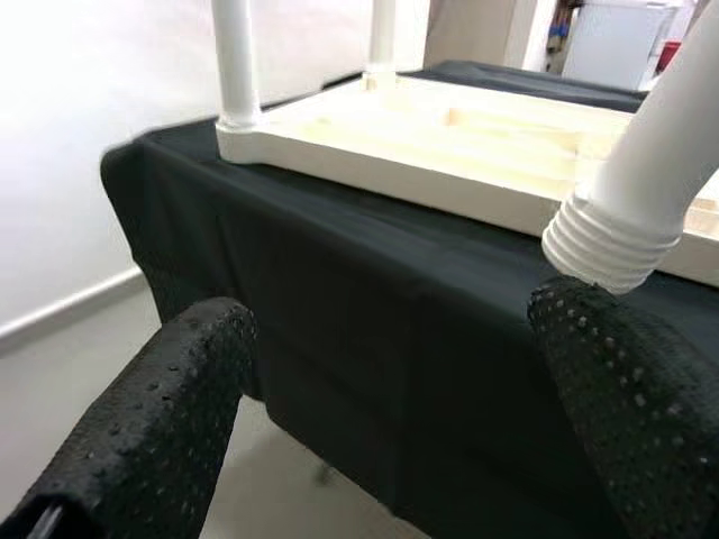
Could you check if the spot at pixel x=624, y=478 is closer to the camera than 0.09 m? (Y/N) Y.
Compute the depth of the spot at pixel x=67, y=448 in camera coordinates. I'd say 0.057 m.
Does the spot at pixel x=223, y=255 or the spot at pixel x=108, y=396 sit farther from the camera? That would be the spot at pixel x=223, y=255.
